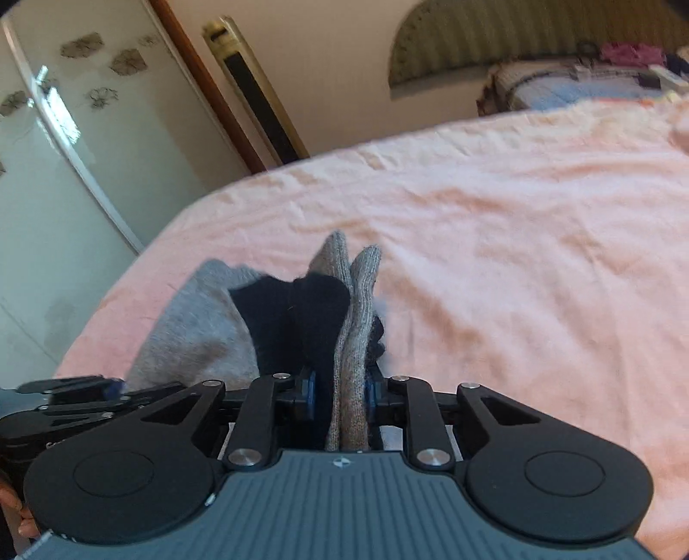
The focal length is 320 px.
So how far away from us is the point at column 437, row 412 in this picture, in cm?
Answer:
7.4
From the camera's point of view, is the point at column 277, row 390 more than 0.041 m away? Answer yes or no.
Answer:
yes
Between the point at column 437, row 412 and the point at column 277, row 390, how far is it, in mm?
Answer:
45
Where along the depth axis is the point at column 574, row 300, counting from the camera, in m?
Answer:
0.151
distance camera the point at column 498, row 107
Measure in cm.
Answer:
75.1
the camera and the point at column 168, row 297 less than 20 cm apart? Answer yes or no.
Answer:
no
